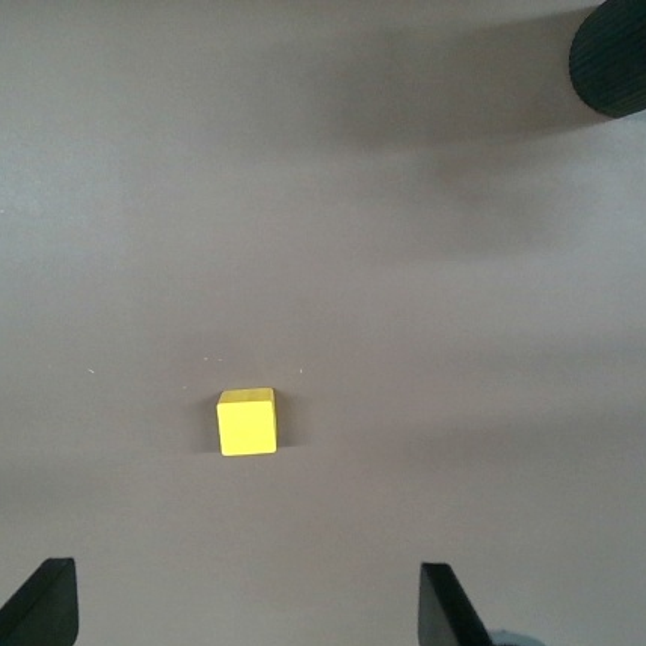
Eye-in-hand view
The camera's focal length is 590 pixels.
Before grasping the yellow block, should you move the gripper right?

No

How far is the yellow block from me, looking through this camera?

0.513 meters, roughly.

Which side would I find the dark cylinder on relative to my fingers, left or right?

Hmm, right.

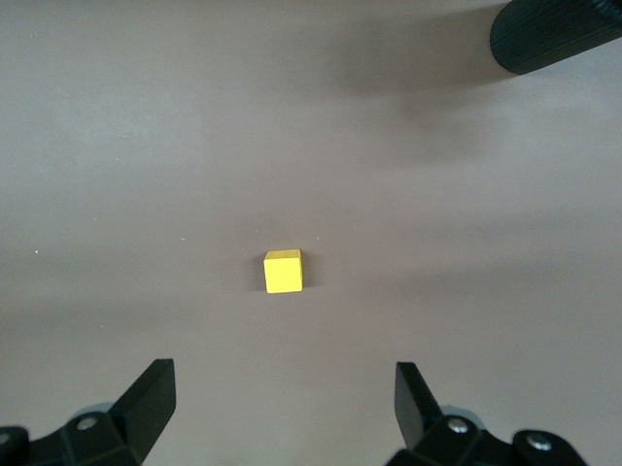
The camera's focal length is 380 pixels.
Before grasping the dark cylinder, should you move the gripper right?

Yes

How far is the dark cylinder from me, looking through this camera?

0.401 meters, roughly.

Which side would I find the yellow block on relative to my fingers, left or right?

Hmm, left.

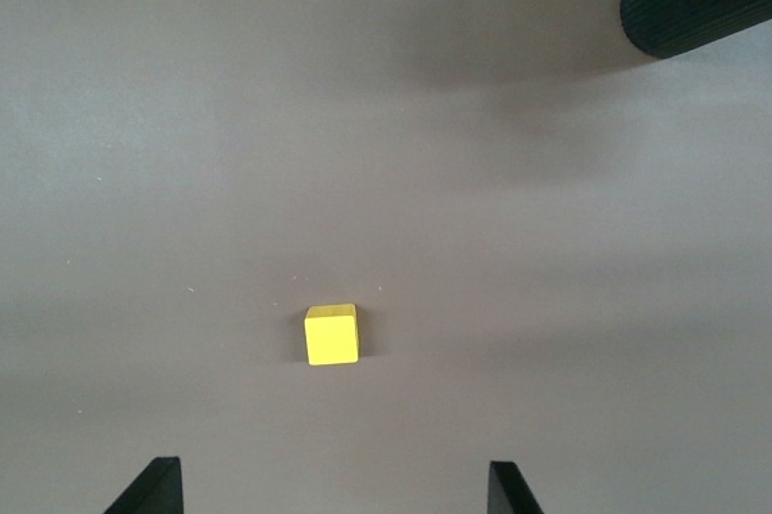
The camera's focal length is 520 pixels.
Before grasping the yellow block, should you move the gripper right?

No

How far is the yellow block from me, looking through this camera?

0.510 meters, roughly.

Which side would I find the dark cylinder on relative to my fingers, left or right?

Hmm, right.

